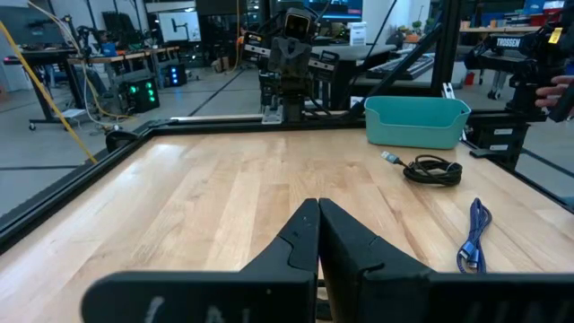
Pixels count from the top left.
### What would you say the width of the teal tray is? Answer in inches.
7.2 inches.

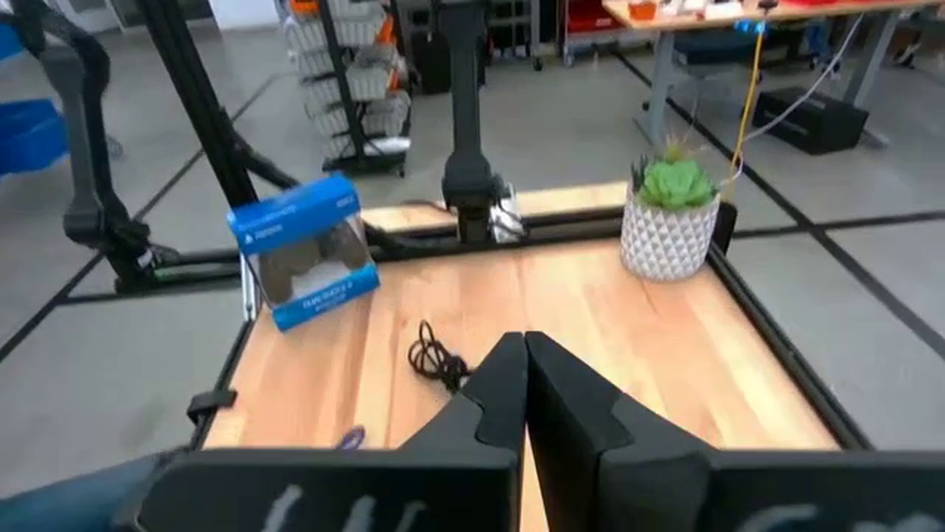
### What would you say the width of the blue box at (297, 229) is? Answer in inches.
6.1 inches.

